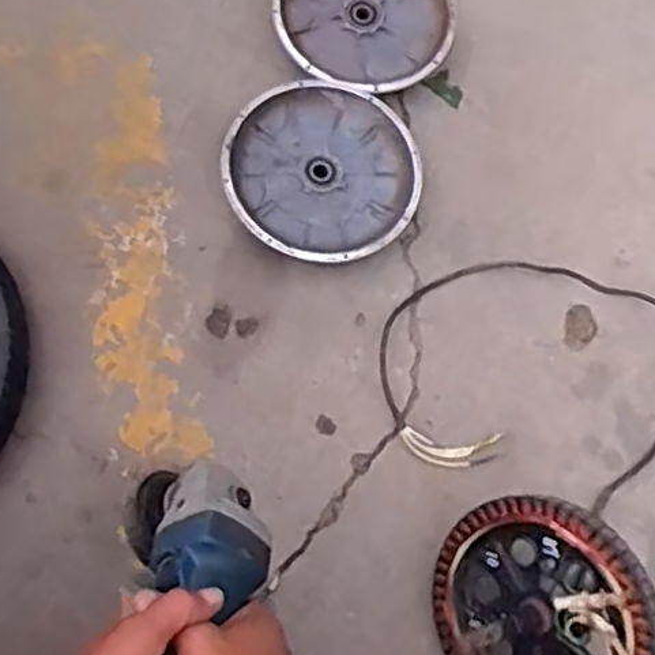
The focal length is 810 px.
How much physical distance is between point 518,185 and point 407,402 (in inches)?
11.97

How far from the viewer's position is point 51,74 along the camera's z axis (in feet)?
2.951

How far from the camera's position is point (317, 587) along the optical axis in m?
0.780

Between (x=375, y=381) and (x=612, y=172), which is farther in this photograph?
(x=612, y=172)

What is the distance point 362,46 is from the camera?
3.118 ft

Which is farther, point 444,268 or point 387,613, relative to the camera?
point 444,268

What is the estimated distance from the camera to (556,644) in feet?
2.318

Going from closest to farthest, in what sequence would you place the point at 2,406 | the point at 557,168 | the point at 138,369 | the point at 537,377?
the point at 2,406, the point at 138,369, the point at 537,377, the point at 557,168

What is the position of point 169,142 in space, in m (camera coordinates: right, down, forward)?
(-0.178, -0.209, 0.888)

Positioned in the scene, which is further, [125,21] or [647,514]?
[125,21]

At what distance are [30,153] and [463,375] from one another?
53.4 centimetres

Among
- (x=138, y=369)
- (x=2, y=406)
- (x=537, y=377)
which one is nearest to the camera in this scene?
(x=2, y=406)

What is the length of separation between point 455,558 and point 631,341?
319 mm

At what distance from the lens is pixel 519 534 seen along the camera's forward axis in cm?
75.1

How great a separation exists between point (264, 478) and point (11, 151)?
1.492ft

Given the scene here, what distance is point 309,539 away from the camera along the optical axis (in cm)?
79.1

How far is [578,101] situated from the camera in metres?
1.009

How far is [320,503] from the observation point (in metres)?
0.803

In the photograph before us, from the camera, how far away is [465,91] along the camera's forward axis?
0.981m

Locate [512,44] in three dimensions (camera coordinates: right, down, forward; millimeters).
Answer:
(233, -358, 1017)

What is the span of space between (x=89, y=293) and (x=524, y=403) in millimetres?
465

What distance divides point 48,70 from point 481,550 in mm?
692

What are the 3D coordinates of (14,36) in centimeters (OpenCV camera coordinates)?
(-36.0, -33.5, 88.1)
